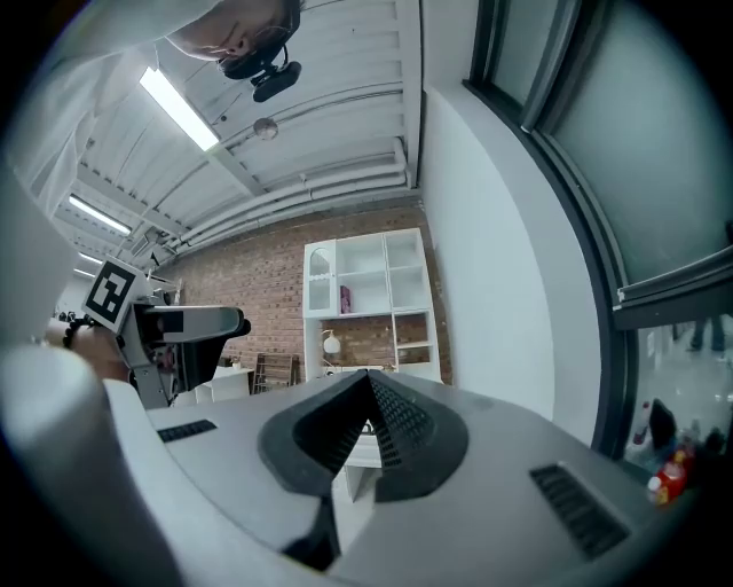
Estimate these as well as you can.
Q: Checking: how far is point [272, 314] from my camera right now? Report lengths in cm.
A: 181.9 cm
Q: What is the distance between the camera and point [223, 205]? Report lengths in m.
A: 2.033 m
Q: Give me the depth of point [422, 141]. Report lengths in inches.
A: 51.4 in
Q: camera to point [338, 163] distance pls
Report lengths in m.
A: 1.731 m
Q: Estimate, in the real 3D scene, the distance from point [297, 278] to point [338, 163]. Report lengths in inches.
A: 55.4 in
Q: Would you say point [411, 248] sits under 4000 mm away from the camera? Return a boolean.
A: true
